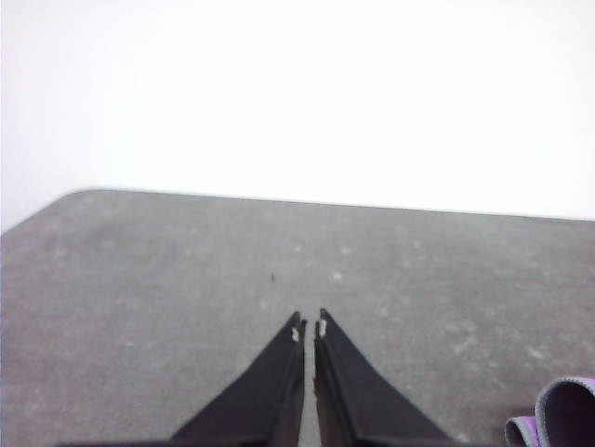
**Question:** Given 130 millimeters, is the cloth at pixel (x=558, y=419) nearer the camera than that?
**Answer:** No.

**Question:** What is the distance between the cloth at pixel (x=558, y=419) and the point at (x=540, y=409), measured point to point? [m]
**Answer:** I'd say 0.012 meters.

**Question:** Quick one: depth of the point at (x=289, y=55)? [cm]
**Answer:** Estimated at 66.5 centimeters.

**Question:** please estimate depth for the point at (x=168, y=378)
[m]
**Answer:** It's roughly 0.328 meters from the lens.

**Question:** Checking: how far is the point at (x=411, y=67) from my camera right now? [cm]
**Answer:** 67.6 centimeters, roughly.

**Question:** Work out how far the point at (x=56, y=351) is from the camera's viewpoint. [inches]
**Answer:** The camera is 13.6 inches from the point at (x=56, y=351).

